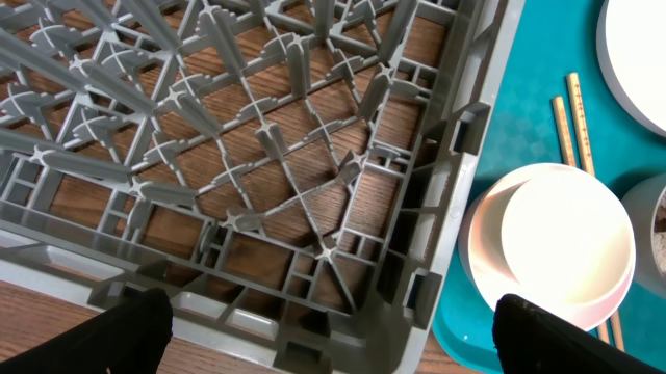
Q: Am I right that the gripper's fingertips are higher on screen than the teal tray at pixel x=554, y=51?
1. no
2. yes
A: 1. no
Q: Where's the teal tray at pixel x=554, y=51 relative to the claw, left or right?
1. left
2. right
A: 2. right
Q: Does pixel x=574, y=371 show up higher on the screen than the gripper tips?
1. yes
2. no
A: 2. no
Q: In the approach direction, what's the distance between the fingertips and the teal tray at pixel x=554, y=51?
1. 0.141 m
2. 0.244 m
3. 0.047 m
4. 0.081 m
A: 2. 0.244 m
